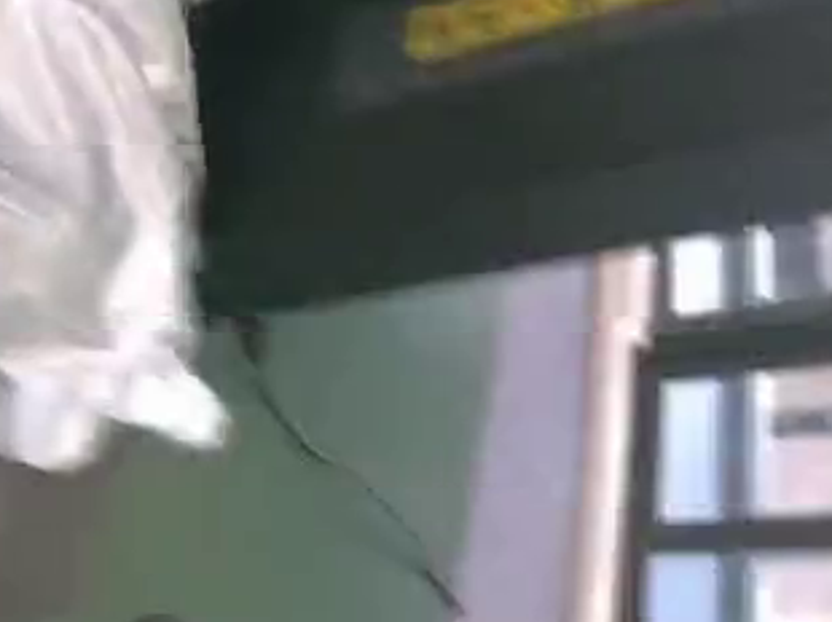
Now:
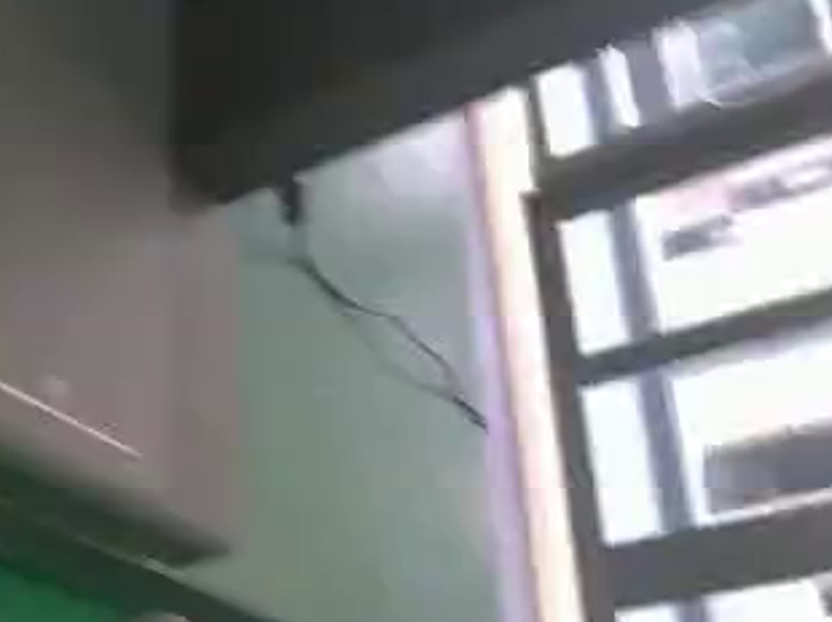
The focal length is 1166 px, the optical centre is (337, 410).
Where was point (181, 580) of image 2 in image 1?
out of view
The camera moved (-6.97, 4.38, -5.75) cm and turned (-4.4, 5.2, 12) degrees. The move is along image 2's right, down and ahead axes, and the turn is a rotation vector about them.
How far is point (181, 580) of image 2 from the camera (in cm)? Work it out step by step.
Same point in image 1: out of view, so can't triangulate
Depth by eye ≈ 46.9 cm
